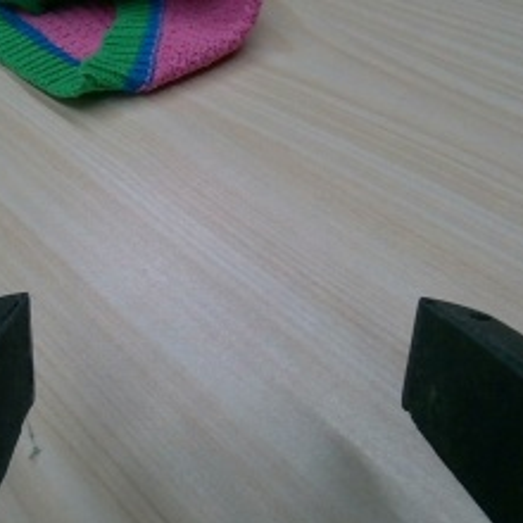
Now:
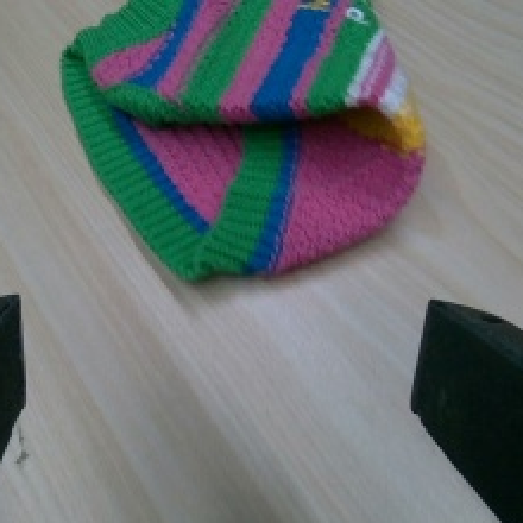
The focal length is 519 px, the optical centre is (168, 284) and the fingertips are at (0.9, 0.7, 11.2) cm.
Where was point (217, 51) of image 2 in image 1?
out of view
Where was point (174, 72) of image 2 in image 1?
out of view
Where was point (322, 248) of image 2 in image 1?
[191, 59]
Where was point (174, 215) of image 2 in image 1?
[60, 63]
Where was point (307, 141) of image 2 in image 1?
[171, 2]
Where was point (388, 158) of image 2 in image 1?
[238, 1]
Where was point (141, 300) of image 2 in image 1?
[35, 127]
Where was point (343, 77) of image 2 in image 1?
out of view
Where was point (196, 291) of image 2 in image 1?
[85, 113]
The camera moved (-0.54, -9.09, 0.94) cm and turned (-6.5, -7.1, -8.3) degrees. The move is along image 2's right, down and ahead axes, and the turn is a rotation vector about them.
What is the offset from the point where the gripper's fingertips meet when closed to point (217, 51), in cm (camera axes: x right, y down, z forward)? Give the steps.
In image 1: out of view, so can't triangulate
Depth ≈ 20.9 cm
Right of the camera = (x − centre x) × depth ÷ focal length = (217 − 168) × 20.9 ÷ 519 = 2.0 cm
Down from the camera = (y − centre y) × depth ÷ focal length = (51 − 284) × 20.9 ÷ 519 = -9.4 cm
Offset = (right, down, depth) − fingertips = (2.0, -9.4, 20.9) − (0.9, 0.7, 11.2) = (1.1, -10.1, 9.7) cm
Between the fingers? no
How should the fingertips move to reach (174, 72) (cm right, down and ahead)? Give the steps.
In image 1: out of view, so can't triangulate
Depth ≈ 20.5 cm
Right of the camera = (x − centre x) × depth ÷ focal length = (174 − 168) × 20.5 ÷ 519 = 0.2 cm
Down from the camera = (y − centre y) × depth ÷ focal length = (72 − 284) × 20.5 ÷ 519 = -8.4 cm
Offset = (right, down, depth) − fingertips = (0.2, -8.4, 20.5) − (0.9, 0.7, 11.2) = (-0.7, -9.1, 9.3) cm
Between the fingers? no
